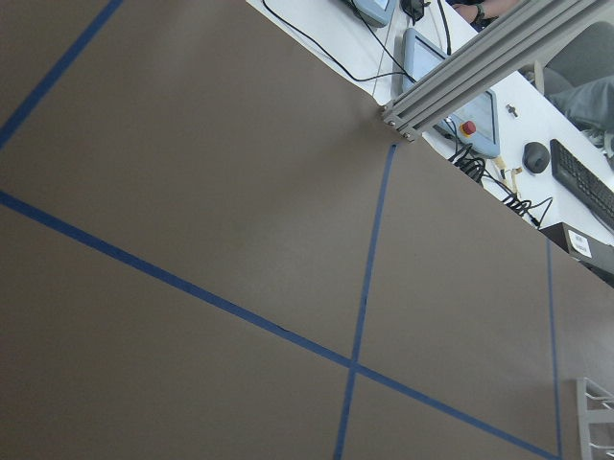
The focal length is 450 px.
deeper object, pixel (227, 118) vs pixel (264, 344): pixel (227, 118)
point-to-point distance pixel (264, 344)–pixel (227, 118): 26.0 centimetres
estimated depth of pixel (298, 132): 57.6 centimetres
pixel (112, 77) z-depth: 45.4 centimetres
